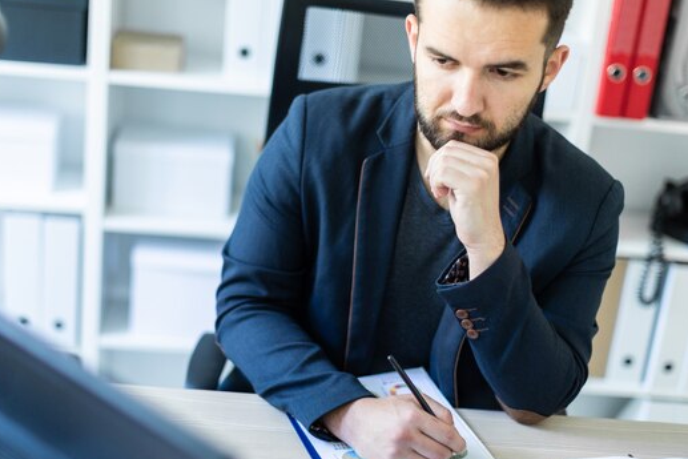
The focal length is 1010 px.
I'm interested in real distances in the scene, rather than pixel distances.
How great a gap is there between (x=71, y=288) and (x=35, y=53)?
58 cm

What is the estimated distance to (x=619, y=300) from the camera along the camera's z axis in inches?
101

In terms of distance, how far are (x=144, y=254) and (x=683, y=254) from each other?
4.41 feet

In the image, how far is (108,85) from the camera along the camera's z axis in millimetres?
2361

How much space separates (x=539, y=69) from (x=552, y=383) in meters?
0.43

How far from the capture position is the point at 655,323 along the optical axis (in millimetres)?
2614

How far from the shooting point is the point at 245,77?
7.87 feet

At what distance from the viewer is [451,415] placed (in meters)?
1.25

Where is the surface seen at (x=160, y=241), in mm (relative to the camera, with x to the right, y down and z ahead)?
(-470, 31, 2572)

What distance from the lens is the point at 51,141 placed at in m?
2.41

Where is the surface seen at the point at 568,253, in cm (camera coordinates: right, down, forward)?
(32, 3, 146)

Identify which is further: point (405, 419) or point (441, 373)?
point (441, 373)

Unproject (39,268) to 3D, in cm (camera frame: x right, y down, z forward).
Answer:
(-75, 10, 247)

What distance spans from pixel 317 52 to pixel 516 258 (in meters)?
0.57

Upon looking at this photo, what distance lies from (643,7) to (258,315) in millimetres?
1381

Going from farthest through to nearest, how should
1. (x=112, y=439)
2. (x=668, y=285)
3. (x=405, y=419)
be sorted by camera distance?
(x=668, y=285), (x=405, y=419), (x=112, y=439)

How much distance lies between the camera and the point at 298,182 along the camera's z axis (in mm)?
1482

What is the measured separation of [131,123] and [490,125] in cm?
150

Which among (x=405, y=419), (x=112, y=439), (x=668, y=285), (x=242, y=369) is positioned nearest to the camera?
(x=112, y=439)

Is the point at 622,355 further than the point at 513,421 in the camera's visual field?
Yes

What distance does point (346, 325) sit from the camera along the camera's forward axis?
60.0 inches

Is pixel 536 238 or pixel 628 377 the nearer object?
pixel 536 238

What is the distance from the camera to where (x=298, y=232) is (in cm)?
150
